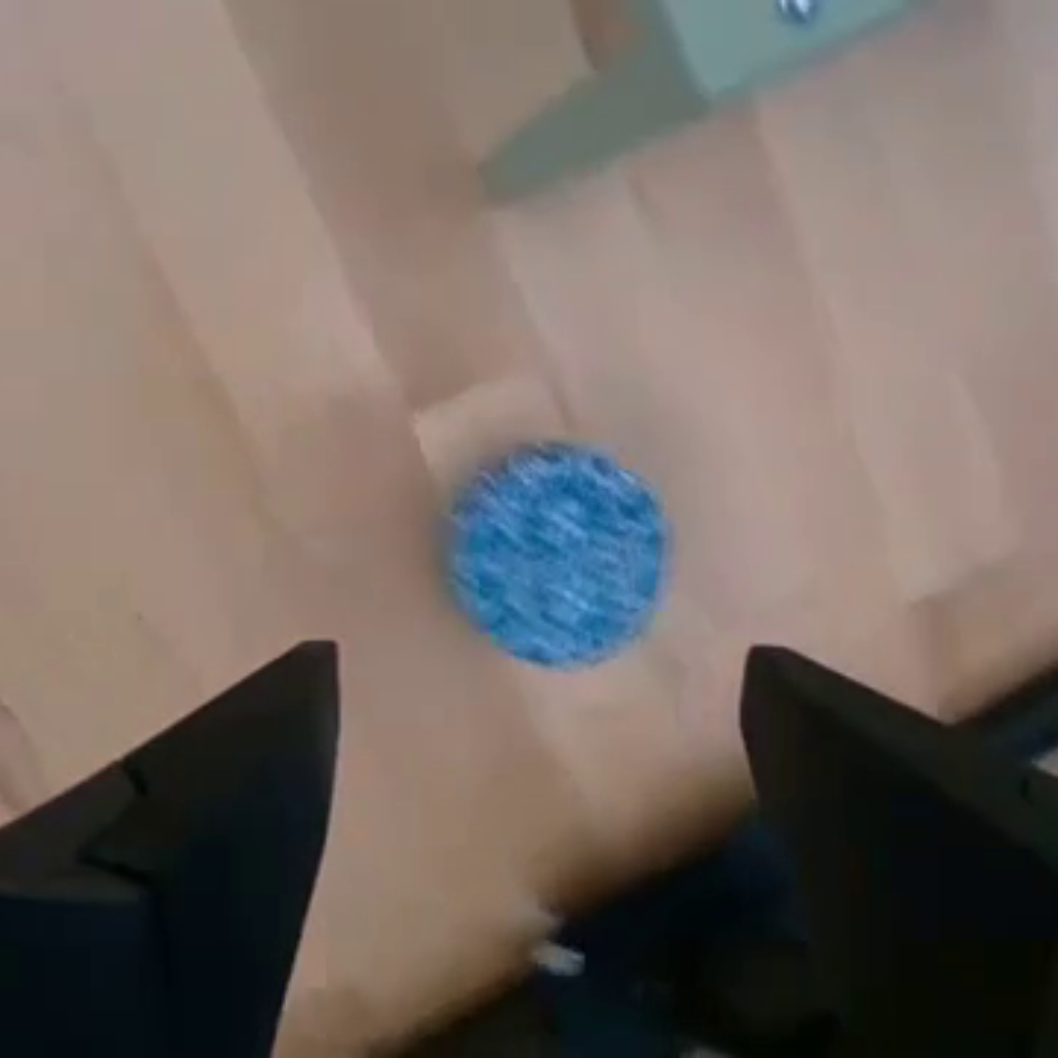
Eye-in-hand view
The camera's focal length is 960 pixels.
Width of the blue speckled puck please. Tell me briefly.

About 2.4 inches.

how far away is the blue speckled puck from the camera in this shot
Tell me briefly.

10.2 inches.

